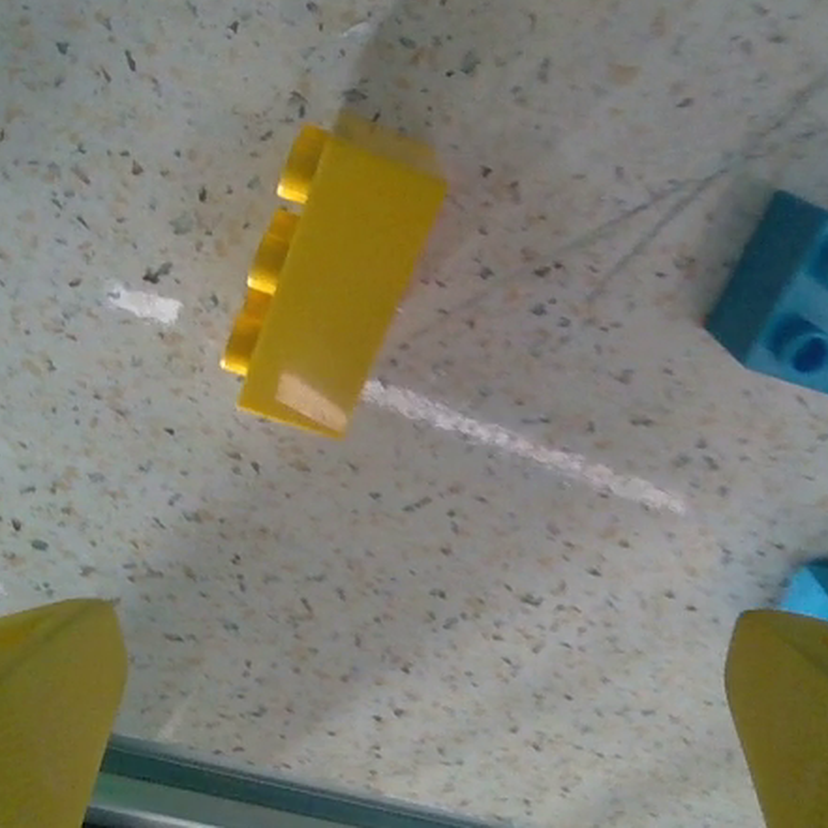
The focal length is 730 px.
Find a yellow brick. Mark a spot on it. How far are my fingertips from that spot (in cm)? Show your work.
Where the fingertips would meet: pixel (422, 644), depth ≈ 9.3 cm
Yellow brick: pixel (338, 284), depth ≈ 11.4 cm
Forward = object depth − fingertip depth = 11.4 − 9.3 = 2.1 cm
Right of the fingertips ≈ -1.3 cm
Down from the fingertips ≈ -4.9 cm
Straight-line distance = √(forward² + right² + down²) = √(2.1² + (-1.3)² + (-4.9)²) = 5.5 cm
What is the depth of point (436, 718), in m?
0.21
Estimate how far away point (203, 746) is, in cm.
20.7
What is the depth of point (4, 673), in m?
0.07
